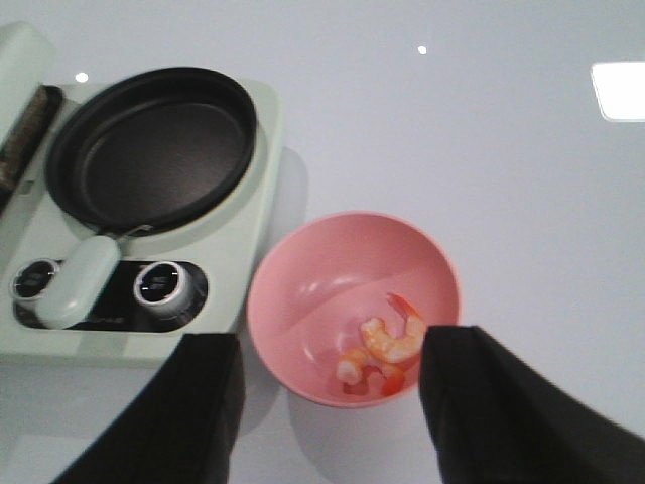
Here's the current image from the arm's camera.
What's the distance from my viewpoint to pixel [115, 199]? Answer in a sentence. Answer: The camera is 38.1 centimetres from pixel [115, 199].
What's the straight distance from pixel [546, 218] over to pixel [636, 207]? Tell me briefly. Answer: Somewhere around 6.9 centimetres.
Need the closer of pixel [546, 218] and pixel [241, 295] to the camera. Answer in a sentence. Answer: Pretty sure it's pixel [241, 295].
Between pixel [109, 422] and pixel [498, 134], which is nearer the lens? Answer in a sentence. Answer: Pixel [109, 422] sits closer.
